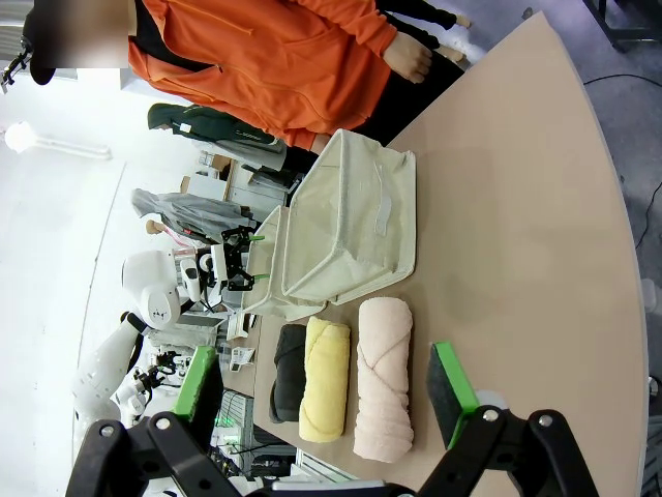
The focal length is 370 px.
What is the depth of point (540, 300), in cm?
32.7
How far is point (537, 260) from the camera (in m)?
0.34
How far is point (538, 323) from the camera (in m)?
0.32
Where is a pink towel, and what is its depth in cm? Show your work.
Location: (383, 378)
Edges: (356, 379), (407, 381)
Apparent span = sqrt((407 - 356)**2 + (381 - 379)**2) = 51 px
Actual span ~ 6.9 cm
Depth = focal length * actual span / apparent span = 370 * 6.9 / 51 = 50.1 cm
